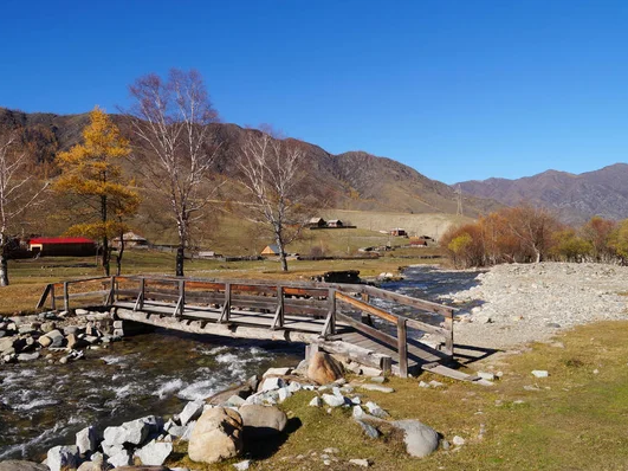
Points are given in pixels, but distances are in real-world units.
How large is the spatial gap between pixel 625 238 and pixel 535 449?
75.5 meters

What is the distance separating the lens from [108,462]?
749 centimetres

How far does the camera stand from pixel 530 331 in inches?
698

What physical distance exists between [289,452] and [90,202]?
3754cm

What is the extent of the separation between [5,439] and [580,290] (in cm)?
3379

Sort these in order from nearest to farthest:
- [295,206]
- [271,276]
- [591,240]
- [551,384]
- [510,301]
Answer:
[551,384] → [510,301] → [271,276] → [295,206] → [591,240]

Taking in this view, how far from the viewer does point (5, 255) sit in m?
32.5

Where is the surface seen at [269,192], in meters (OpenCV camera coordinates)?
(-4.63, -4.43, 47.70)

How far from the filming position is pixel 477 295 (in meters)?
34.1

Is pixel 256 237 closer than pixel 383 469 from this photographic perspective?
No

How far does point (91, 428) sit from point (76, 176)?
3158cm

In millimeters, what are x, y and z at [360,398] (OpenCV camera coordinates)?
(969, 3433, 9869)

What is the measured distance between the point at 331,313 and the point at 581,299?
19156 mm

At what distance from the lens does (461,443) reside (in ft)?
25.1

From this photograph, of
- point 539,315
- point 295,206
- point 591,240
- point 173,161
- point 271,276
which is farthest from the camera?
point 591,240

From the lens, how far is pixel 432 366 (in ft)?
40.2

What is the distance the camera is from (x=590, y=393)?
9878mm

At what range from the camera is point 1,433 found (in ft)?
35.5

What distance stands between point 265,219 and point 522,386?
4027 cm

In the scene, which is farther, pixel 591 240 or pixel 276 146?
pixel 591 240

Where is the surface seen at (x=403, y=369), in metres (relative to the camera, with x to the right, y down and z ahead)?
(2.24, 3.36, 11.73)

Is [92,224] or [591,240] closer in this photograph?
[92,224]

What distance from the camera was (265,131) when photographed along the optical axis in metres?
45.6
